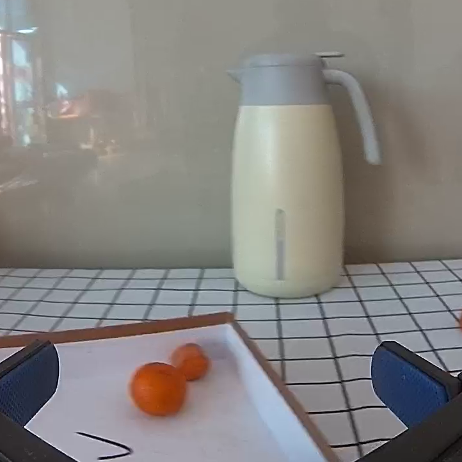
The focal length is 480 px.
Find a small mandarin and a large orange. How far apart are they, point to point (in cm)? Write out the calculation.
Small mandarin: at (190, 361), depth ≈ 37.3 cm
Large orange: at (158, 386), depth ≈ 32.0 cm
Difference in the image plane ≈ 2.0 cm
Depth difference = 37.3 − 32.0 = 5.3 cm
Total distance = √(difference in the image plane² + depth difference²) = √(2.0² + 5.3²) = 5.7 cm
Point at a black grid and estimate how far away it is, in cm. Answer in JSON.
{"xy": [321, 340], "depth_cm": 43.7}
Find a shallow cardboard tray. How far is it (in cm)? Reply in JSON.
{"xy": [240, 424], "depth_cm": 31.9}
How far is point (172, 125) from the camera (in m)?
0.640
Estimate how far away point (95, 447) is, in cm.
29.6
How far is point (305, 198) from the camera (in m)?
0.506
